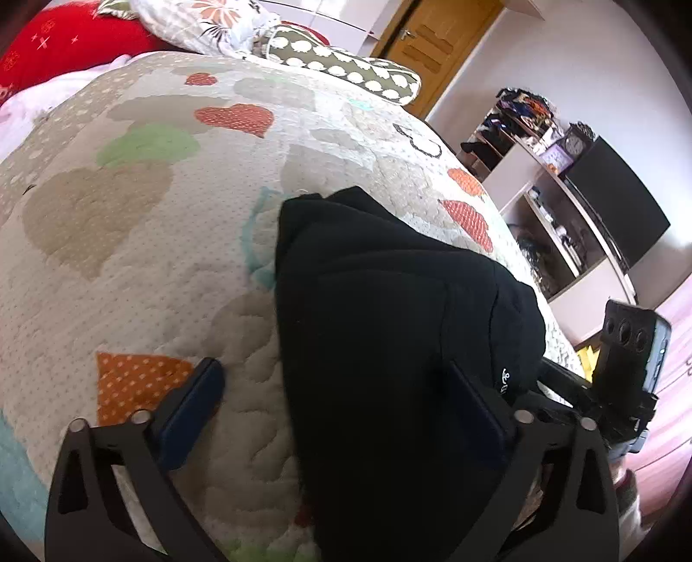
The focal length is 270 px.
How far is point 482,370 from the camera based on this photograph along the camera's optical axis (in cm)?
12.5

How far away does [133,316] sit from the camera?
10.0 centimetres

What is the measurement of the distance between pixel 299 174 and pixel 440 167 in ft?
0.865

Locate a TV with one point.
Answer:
[613,202]

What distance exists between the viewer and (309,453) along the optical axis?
0.305 ft

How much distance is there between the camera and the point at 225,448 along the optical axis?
87mm

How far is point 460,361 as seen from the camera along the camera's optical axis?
120mm

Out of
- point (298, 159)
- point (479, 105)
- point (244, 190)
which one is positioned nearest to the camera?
point (244, 190)

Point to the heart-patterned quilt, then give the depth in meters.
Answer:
[129, 215], 0.125 meters

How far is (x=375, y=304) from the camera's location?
113mm

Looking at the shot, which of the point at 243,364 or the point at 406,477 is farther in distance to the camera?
the point at 243,364

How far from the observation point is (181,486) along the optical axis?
6.9 centimetres

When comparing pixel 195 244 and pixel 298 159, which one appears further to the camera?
pixel 298 159

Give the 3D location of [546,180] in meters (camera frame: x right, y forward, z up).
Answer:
(1.254, 1.100, 0.600)

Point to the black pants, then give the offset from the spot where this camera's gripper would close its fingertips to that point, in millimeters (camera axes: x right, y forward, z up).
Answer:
(389,337), offset (24, -22, 12)

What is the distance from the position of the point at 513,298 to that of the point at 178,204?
22.6 centimetres

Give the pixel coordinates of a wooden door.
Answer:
(432, 39)

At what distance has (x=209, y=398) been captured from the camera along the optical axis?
0.291 feet

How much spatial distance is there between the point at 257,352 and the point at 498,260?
0.991 feet

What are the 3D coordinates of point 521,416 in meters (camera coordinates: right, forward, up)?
(0.061, 0.062, -0.043)

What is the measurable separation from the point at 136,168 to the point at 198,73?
0.261 metres
